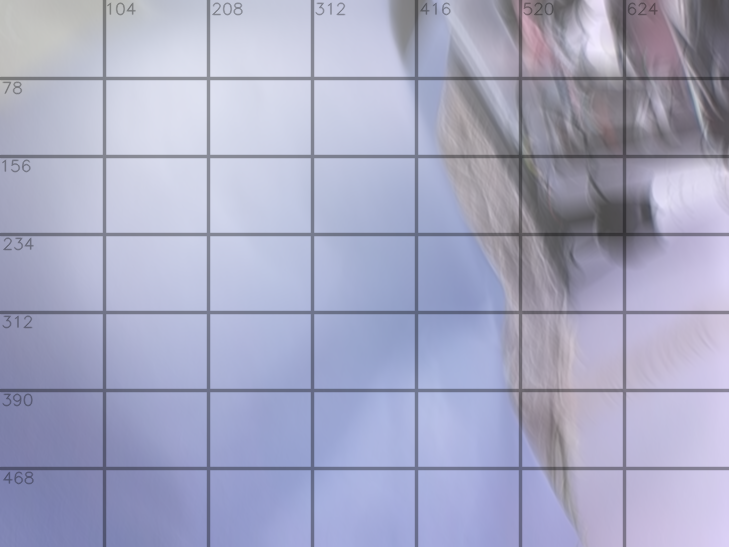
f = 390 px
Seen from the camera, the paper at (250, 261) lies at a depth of 85mm.
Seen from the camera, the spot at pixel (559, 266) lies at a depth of 573mm.
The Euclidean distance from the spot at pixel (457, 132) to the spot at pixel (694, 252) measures 612mm.
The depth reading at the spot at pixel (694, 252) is 552mm.
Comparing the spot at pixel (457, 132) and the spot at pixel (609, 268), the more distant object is the spot at pixel (609, 268).
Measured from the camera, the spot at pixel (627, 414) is 540mm away.
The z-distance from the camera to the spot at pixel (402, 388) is 120mm.
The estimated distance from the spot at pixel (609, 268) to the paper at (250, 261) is 738mm.
